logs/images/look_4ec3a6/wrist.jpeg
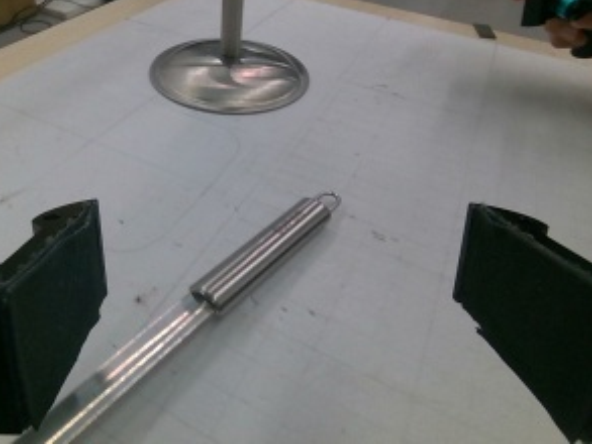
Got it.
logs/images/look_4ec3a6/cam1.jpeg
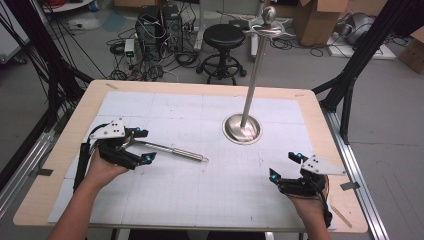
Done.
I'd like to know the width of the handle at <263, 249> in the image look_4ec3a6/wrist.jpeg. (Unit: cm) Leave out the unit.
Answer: 2.0
